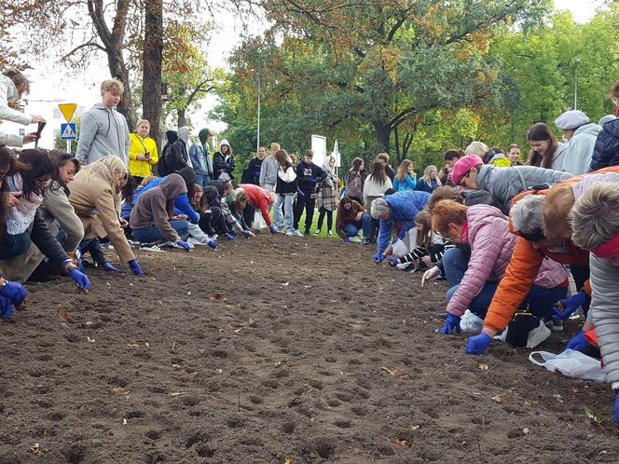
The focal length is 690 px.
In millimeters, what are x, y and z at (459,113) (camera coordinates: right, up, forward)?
(6518, 5178, 29938)

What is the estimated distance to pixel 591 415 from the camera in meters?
3.61

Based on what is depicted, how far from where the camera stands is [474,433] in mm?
3316

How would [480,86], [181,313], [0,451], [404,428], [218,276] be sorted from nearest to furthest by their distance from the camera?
[0,451], [404,428], [181,313], [218,276], [480,86]

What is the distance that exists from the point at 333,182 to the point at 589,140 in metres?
10.2

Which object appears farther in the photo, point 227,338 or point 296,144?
point 296,144

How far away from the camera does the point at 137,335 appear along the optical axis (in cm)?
494

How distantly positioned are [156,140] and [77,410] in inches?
449

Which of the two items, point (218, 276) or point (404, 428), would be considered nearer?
point (404, 428)

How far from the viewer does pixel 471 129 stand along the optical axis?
3838 cm

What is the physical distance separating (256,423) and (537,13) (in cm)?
3030

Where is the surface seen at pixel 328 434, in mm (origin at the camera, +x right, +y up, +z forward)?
(89, -944, 3201)

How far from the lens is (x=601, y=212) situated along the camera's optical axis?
307cm

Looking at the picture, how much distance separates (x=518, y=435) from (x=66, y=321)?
328cm

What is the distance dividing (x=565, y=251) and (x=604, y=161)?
3.02 feet

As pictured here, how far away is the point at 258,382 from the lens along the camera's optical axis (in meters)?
4.04

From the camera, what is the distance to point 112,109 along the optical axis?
27.2ft

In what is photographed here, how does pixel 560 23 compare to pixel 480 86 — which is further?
pixel 560 23

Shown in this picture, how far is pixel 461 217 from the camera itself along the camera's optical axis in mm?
5148

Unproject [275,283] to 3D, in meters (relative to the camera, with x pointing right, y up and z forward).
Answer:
(-0.39, -0.59, 7.83)

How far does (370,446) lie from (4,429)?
165cm

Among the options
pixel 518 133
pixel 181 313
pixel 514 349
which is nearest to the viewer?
pixel 514 349

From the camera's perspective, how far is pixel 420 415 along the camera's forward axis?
3.55 metres
